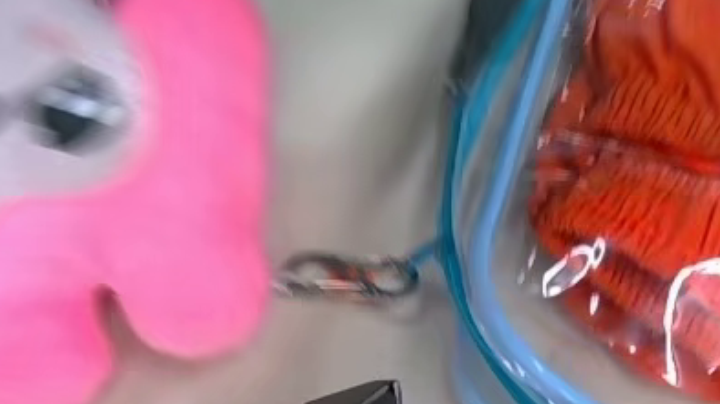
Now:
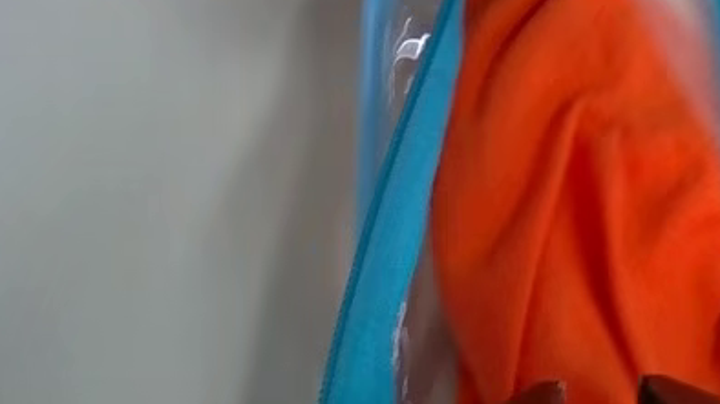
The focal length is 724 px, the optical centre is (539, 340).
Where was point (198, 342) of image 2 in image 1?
[397, 212]
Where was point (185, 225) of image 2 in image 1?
[396, 151]
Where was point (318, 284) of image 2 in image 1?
[467, 181]
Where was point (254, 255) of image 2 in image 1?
[433, 166]
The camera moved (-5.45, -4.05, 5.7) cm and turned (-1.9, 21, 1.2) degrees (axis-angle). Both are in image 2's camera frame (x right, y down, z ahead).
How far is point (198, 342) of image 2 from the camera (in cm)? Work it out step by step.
Same point in image 1: (397, 212)
Lens distortion: small
With the camera's turn undone = (397, 212) rotated by (1.9, -21, -1.2) degrees = (79, 171)
Parallax in y = 171 − 342 = -171 px
Pixels from centre = 171 − 340 = -169 px
Depth = (focal length × move down − pixels from centre × move ahead) / parallax = (724 × (-4.05) − (-169) × 5.7) / (-171) = (-2932.2 − (-963.3)) / (-171) = -1968.9 / (-171) = 11.5 cm
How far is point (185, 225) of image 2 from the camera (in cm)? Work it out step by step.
Same point in image 1: (396, 151)
Lens distortion: small
With the camera's turn undone = (396, 151) rotated by (1.9, -21, -1.2) degrees = (75, 99)
Parallax in y = 99 − 225 = -126 px
Pixels from centre = 99 − 340 = -241 px
Depth = (focal length × move down − pixels from centre × move ahead) / parallax = (724 × (-4.05) − (-241) × 5.7) / (-126) = (-2932.2 − (-1373.7)) / (-126) = -1558.5 / (-126) = 12.4 cm
